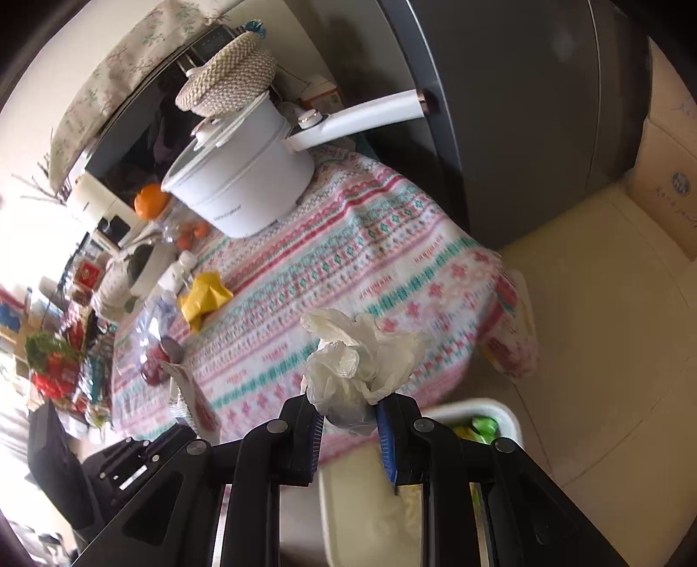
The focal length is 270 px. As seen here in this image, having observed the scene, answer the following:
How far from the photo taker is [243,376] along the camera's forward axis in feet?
1.05

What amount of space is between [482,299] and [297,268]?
23.9cm

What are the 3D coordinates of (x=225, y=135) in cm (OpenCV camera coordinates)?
(-16.1, -21.8, 26.5)

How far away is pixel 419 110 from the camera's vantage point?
267mm

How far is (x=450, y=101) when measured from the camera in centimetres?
24.2

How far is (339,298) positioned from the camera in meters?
0.30

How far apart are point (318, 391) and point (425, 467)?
4.5 cm

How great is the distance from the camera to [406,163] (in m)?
0.55

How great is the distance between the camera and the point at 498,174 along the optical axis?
35.4 centimetres

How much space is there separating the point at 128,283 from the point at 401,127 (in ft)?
2.41

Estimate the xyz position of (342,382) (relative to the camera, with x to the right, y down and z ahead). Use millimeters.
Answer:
(-3, 28, 95)

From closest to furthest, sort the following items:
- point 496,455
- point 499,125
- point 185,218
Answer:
point 496,455 < point 499,125 < point 185,218

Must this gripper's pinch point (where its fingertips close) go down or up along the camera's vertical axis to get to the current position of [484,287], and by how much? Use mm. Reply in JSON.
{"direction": "up", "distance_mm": 53}

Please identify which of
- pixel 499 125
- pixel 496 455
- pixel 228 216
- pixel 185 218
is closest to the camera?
pixel 496 455

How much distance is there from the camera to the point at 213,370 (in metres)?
0.35

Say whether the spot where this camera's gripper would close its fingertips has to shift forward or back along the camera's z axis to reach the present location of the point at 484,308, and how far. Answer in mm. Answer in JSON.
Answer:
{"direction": "forward", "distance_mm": 80}

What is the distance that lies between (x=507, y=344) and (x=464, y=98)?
315 mm

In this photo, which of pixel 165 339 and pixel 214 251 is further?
pixel 214 251

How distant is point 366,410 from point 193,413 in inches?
6.99

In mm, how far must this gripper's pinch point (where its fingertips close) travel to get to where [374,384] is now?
33

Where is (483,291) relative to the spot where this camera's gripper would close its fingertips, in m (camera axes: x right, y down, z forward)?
(0.113, -0.049, 0.083)

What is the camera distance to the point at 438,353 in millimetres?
223

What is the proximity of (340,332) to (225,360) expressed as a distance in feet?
0.98

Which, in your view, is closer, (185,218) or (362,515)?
(362,515)

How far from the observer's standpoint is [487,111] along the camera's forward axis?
0.844 feet

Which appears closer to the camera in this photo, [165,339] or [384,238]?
[384,238]

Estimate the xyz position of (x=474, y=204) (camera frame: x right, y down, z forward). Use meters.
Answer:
(0.211, -0.173, 0.400)
